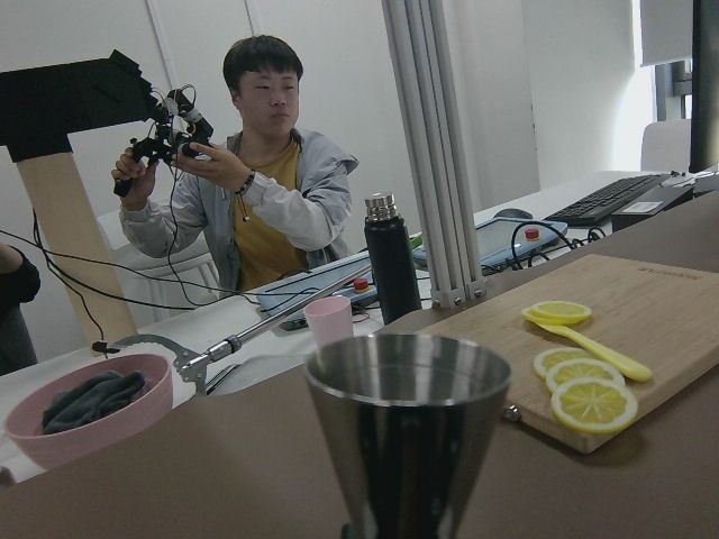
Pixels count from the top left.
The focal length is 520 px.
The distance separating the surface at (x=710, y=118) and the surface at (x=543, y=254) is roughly 38.8 centimetres.
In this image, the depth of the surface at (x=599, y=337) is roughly 48.5 centimetres.
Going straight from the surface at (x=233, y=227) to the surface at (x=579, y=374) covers 117.6 centimetres.
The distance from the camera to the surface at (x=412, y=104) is 57.7 centimetres.
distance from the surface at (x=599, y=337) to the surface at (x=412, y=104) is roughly 30.9 centimetres
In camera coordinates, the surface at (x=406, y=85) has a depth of 57.4 centimetres.
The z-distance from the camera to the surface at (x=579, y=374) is 41.7 centimetres.
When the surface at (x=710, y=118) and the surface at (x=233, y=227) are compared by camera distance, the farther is the surface at (x=233, y=227).
